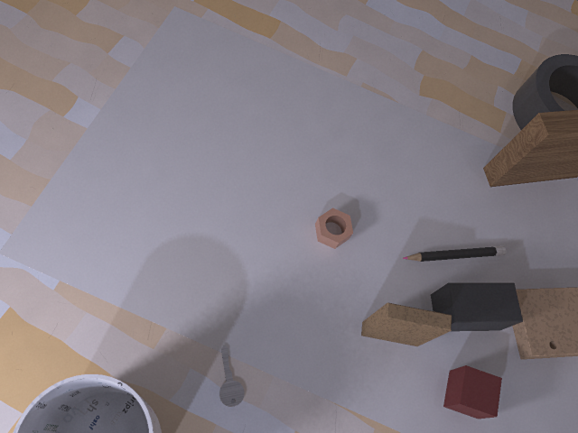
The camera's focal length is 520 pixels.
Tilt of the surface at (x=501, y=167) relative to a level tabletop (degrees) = 90
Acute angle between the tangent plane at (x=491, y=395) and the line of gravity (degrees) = 90
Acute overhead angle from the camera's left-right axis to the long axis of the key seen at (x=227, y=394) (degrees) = 69
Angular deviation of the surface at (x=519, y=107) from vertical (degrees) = 0
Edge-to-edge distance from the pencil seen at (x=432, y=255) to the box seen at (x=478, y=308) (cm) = 3.3
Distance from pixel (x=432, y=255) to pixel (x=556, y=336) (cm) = 13.6
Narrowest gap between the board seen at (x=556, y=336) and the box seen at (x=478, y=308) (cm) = 1.3
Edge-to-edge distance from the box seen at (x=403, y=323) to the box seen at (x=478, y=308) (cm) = 1.8
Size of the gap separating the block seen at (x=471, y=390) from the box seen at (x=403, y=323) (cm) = 3.6
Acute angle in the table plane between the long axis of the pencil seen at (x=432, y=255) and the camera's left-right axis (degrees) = 7
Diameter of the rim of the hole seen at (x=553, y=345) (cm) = 0.8
